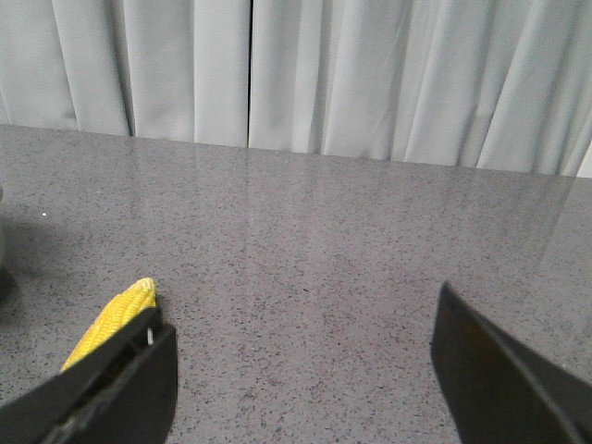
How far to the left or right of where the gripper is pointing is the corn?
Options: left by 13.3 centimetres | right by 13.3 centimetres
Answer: left by 13.3 centimetres
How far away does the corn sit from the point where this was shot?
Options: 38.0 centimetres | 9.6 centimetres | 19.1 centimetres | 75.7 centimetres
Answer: 38.0 centimetres
